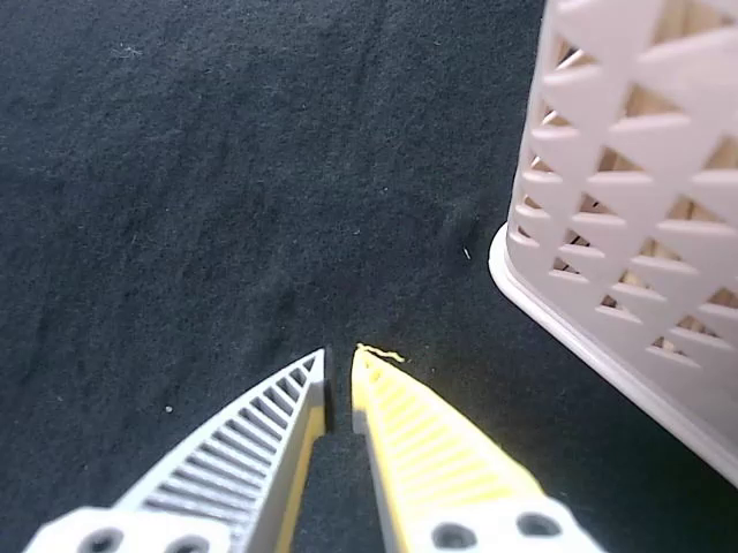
> Of the spot at pixel (95,69) and the spot at pixel (474,510), which is a longer way from the camera?
spot at pixel (95,69)
> From the camera, how far is the spot at pixel (24,287) in centimetres? Just the number.
20.5
> Report the depth value at the spot at pixel (210,80). I need it in centimetres. Just the number.
23.6
